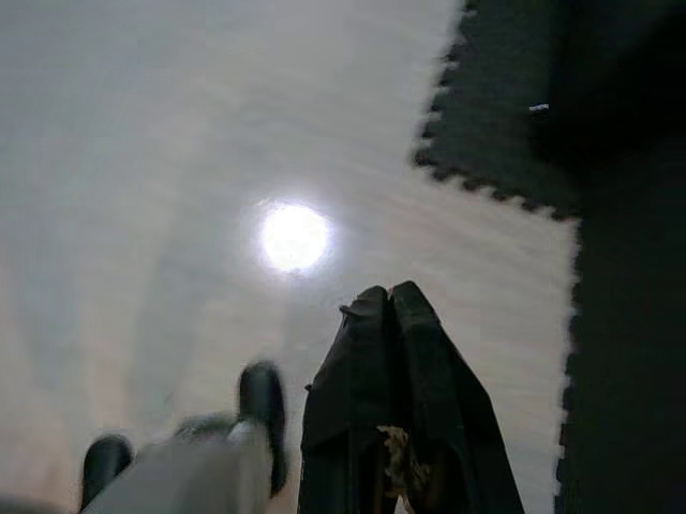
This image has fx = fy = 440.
range to the spot at pixel (417, 160) (centimetres) ... 78.0
true distance the spot at pixel (434, 167) to the spot at pixel (287, 391) (centimetres) ... 45.4
more distant of the spot at pixel (428, 391) / the spot at pixel (235, 318) ... spot at pixel (235, 318)
the spot at pixel (351, 320) or the spot at pixel (434, 167) farther away ... spot at pixel (434, 167)
estimated 3D distance, the spot at pixel (351, 320) to the spot at pixel (235, 318) (centimetres) ... 61.2
lens-to-spot at pixel (287, 391) distance (centimetres) ... 64.5
depth reading for the spot at pixel (263, 315) (centimetres) ... 66.8
